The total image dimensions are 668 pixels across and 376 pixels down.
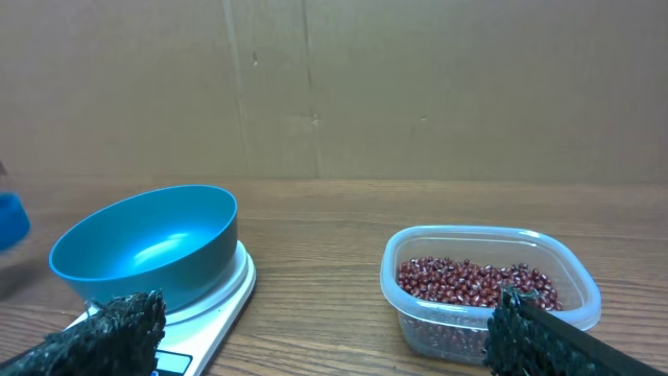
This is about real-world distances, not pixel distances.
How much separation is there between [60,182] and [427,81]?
823 mm

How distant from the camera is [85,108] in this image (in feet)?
2.355

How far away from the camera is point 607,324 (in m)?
0.305

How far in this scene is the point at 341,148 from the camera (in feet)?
2.062

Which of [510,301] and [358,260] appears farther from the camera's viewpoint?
[358,260]

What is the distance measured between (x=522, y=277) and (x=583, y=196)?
0.312 meters

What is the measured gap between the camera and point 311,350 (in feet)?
1.003

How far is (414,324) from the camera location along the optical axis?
264 millimetres

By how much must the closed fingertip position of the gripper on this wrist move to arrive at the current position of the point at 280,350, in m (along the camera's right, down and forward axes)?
(-0.046, 0.115, 0.214)

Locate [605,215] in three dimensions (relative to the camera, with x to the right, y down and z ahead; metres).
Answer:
(0.381, 0.041, 0.465)

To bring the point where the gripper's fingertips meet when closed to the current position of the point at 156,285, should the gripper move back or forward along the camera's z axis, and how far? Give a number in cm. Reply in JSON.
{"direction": "forward", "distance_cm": 18.0}

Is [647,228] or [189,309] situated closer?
[189,309]

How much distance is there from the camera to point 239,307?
0.345 metres

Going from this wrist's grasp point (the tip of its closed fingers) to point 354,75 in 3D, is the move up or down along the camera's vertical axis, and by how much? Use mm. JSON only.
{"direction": "up", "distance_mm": 222}

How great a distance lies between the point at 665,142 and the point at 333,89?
0.519 m

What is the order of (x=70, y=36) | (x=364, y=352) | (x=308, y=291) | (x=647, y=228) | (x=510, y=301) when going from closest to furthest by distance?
(x=510, y=301) → (x=364, y=352) → (x=308, y=291) → (x=647, y=228) → (x=70, y=36)

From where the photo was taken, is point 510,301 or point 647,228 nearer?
point 510,301

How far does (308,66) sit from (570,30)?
0.395 m

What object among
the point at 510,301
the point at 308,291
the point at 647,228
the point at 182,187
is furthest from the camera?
the point at 647,228

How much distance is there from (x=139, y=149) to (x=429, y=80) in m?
0.611

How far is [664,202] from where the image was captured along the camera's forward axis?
48.4 centimetres

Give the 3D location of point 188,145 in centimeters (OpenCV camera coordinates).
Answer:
(-29.5, -8.4, 69.9)

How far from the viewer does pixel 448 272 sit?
31.3 cm

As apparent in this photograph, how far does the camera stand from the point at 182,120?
2.225 ft

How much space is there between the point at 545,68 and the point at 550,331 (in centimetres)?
55.3

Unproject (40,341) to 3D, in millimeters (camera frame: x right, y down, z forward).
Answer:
(-295, 157, 341)

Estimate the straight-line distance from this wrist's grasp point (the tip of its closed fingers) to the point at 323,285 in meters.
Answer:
0.299
